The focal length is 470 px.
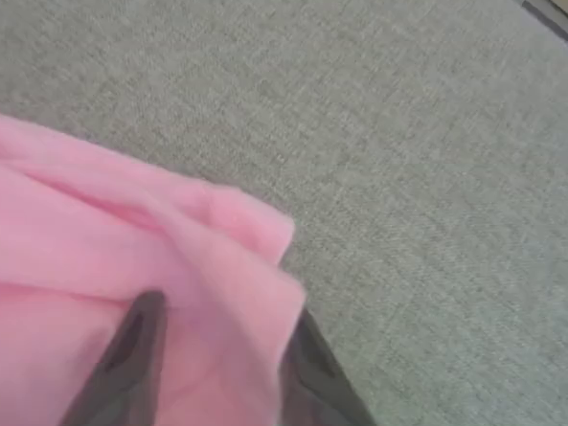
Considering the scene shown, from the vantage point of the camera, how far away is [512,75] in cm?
16.6

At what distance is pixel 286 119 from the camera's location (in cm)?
13.6

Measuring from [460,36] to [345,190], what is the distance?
0.070 meters

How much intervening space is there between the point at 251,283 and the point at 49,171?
5.7 centimetres

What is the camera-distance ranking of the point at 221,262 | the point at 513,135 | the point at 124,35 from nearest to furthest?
1. the point at 221,262
2. the point at 124,35
3. the point at 513,135

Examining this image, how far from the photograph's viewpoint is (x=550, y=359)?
13.4 centimetres

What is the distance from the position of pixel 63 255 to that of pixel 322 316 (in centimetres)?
6.5

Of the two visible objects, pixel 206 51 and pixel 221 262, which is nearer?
pixel 221 262

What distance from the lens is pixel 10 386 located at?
9.7cm

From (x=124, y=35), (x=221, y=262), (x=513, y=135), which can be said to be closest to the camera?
(x=221, y=262)

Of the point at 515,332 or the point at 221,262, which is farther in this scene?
the point at 515,332

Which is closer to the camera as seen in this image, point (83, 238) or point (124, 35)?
point (83, 238)

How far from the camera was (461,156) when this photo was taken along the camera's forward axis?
0.148 meters

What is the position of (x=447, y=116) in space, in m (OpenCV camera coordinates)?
(0.047, -0.028, 0.152)

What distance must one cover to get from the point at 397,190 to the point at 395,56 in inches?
1.74

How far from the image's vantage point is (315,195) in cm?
13.0

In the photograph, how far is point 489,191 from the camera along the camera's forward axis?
0.480ft

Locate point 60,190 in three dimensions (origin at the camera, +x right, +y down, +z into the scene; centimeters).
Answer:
(-5.5, -0.6, 11.1)

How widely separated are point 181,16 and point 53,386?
10.5cm

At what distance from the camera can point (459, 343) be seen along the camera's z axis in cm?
12.8

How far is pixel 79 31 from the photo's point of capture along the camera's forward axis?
0.126 metres

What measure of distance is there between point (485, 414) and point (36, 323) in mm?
113

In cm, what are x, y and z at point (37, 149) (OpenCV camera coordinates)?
(-6.1, -1.6, 11.2)
